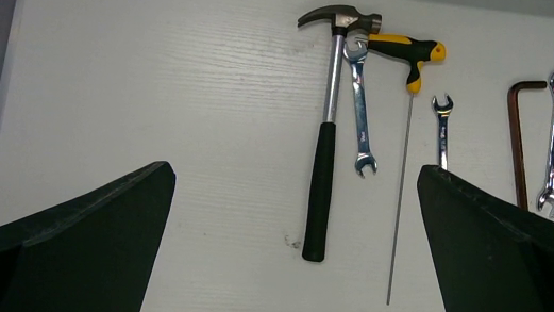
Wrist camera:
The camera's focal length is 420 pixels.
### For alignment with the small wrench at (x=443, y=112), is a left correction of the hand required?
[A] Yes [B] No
B

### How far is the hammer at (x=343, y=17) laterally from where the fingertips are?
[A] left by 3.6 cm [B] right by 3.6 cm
B

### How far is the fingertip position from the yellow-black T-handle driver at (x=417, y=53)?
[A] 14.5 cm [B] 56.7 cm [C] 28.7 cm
C

